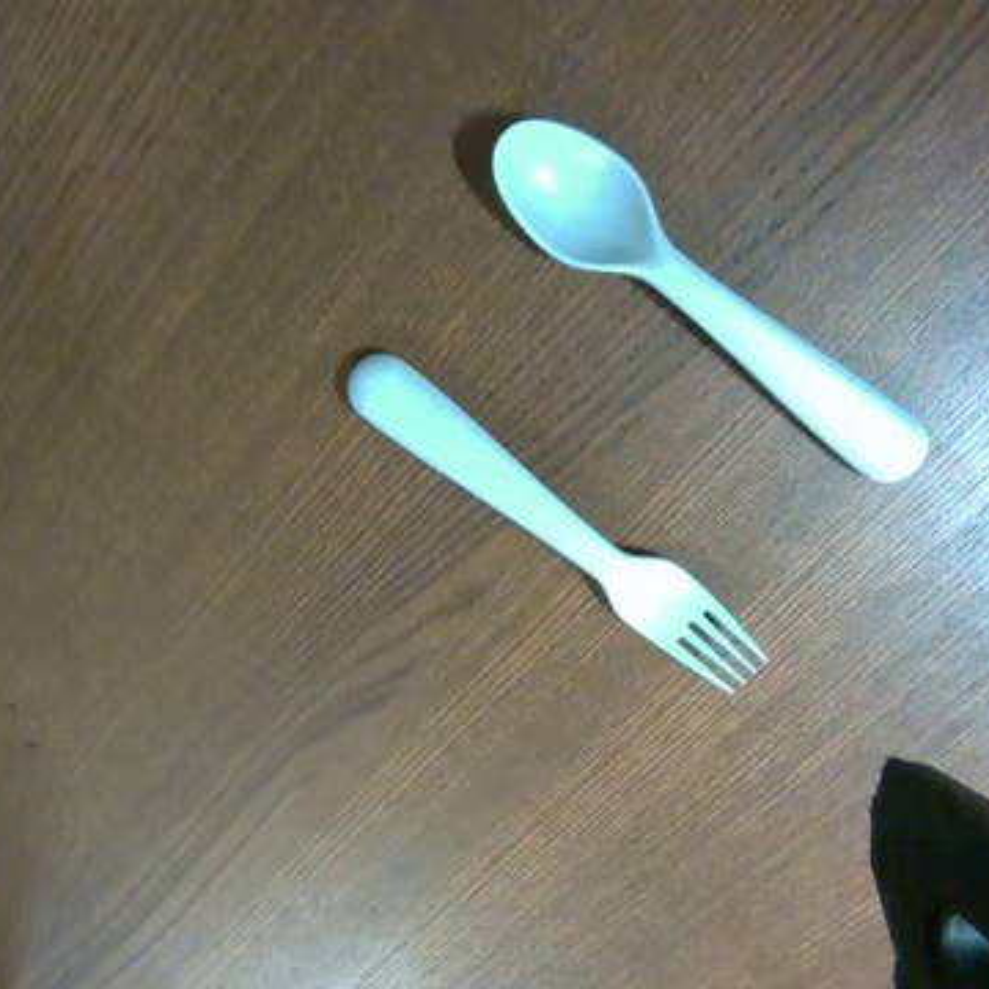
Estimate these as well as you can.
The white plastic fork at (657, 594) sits 22 cm from the gripper's fingertips.
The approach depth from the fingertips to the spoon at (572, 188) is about 20 cm.
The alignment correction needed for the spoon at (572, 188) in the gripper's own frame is 5 cm to the right and 4 cm up.
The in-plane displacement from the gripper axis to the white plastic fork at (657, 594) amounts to 8 cm to the right and 8 cm down.
